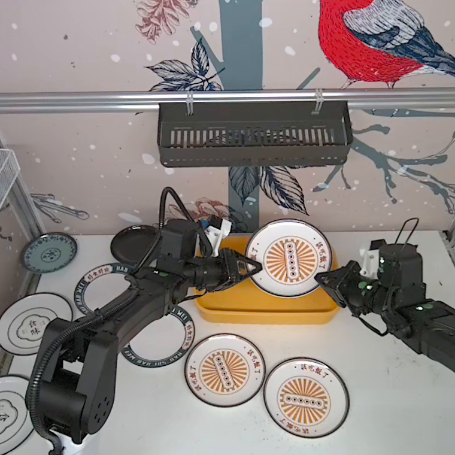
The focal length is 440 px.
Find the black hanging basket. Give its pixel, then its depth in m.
(207, 137), 1.075 m
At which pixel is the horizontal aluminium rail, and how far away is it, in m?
(163, 96), 0.966 m
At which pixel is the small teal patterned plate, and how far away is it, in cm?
(51, 251), 120.3 cm
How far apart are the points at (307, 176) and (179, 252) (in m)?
0.53
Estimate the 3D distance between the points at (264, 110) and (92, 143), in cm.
42.6
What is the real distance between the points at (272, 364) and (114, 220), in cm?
61.0
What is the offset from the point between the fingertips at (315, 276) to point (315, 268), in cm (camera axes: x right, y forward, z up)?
0.0, 0.7, 1.7
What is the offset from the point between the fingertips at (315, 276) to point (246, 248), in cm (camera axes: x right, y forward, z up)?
-13.8, 3.3, 6.0
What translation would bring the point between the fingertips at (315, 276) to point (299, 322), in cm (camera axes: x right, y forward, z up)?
-0.9, 14.5, -10.9
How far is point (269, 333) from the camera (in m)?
1.02
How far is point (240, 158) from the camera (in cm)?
92.7
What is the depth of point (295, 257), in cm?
90.4
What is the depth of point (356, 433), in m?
0.89
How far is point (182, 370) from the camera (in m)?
0.95
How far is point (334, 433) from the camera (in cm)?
86.2
